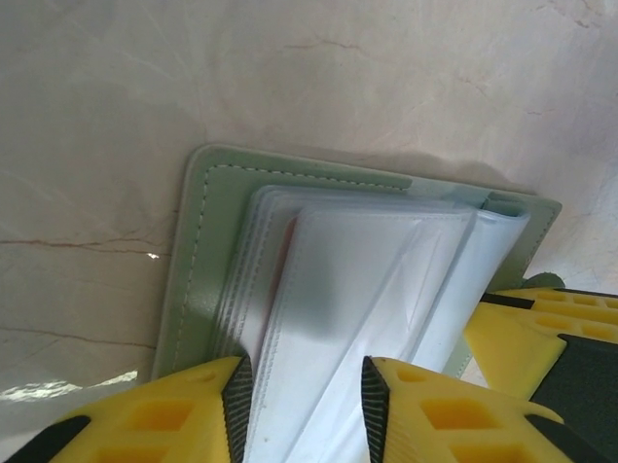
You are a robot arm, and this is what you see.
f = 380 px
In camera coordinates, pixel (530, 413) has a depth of 62 millimeters.
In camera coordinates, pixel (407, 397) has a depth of 68 millimeters.
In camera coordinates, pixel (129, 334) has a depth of 79 millimeters.
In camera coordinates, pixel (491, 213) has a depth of 132 millimeters.
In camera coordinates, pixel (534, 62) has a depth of 112 millimeters.
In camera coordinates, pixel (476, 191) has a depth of 125 millimeters.
